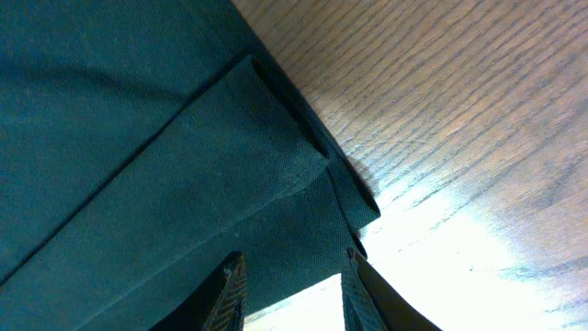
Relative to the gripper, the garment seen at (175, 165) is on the left.
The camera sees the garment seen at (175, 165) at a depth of seven inches.
